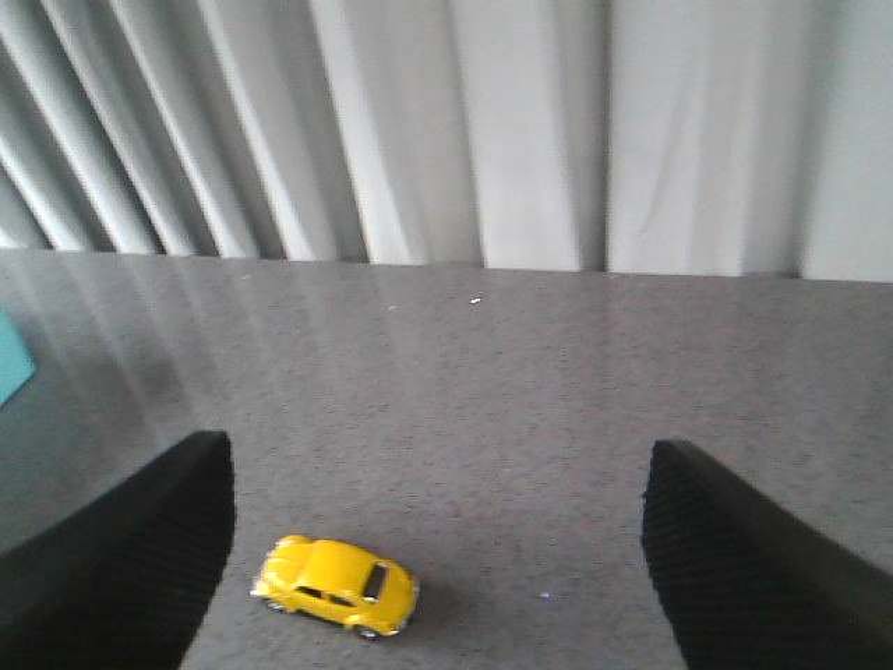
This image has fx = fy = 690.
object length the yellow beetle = 4.3 inches
